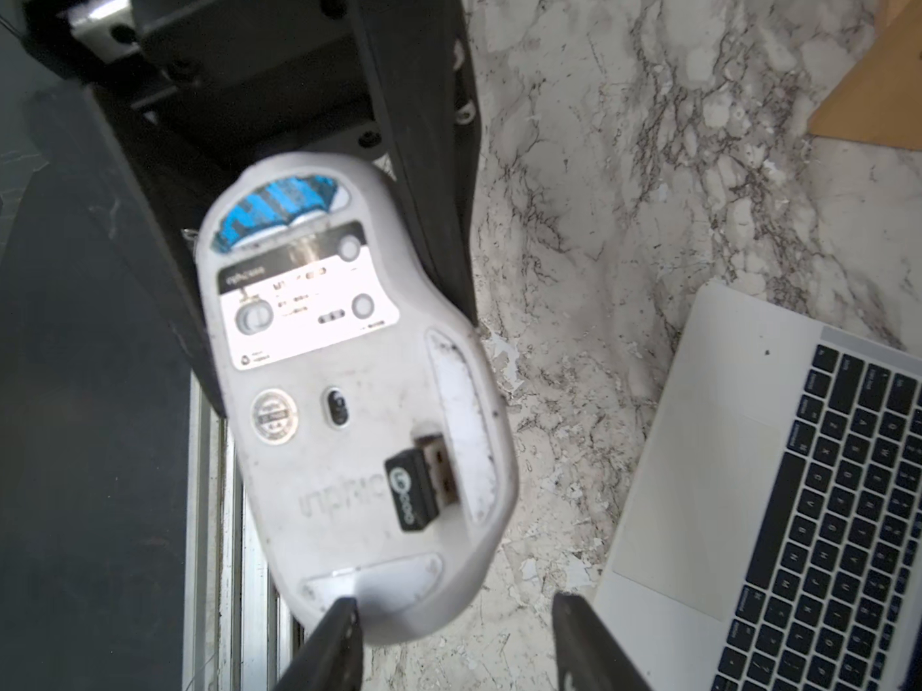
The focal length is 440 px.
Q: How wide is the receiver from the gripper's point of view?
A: 14 mm
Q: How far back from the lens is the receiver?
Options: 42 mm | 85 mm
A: 85 mm
